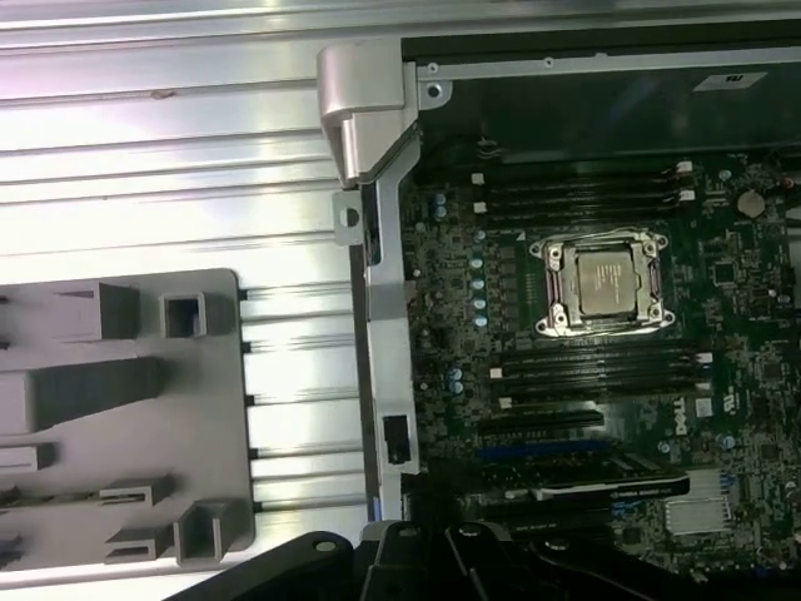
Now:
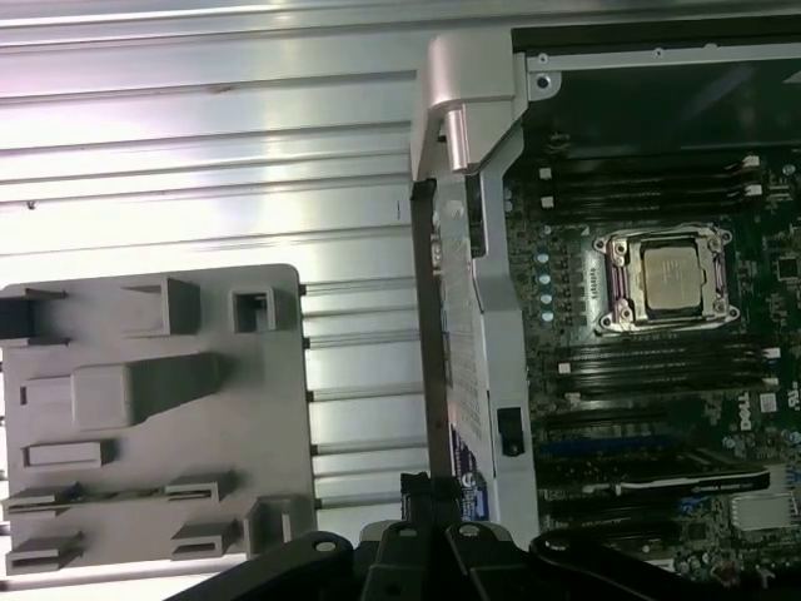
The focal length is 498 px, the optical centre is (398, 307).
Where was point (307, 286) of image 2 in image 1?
[250, 290]
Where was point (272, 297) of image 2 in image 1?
[203, 302]
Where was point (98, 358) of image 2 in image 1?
[37, 363]
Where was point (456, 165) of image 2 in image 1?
[350, 174]
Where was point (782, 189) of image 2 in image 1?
[719, 194]
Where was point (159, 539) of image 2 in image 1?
[94, 542]
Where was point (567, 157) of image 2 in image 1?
[503, 162]
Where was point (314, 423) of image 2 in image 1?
[254, 427]
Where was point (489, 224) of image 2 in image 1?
[385, 232]
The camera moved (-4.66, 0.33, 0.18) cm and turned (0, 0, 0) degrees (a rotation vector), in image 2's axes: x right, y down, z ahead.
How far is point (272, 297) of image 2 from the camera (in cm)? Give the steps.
Match in image 1: (203, 302)
Lens distortion: small
With the camera's turn undone = (203, 302) rotated by (0, 0, 0) degrees = (203, 302)
Shift in x = 203 - 272 = -69 px
Pixels from centre = 203 - 398 = -195 px
Depth = (focal length · move right - pixels from centre · move ahead) / shift = (498 · (-4.66) - (-195) · 0.18) / (-69) = (-2320.68 - (-35.1)) / (-69) = -2285.58 / (-69) = 33.1 cm
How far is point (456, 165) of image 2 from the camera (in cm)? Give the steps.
Match in image 1: (350, 174)
Lens distortion: small
With the camera's turn undone = (350, 174) rotated by (0, 0, 0) degrees = (350, 174)
Shift in x = 350 - 456 = -106 px
Pixels from centre = 350 - 398 = -48 px
Depth = (focal length · move right - pixels from centre · move ahead) / shift = (498 · (-4.66) - (-48) · 0.18) / (-106) = (-2320.68 - (-8.64)) / (-106) = -2312.04 / (-106) = 21.8 cm
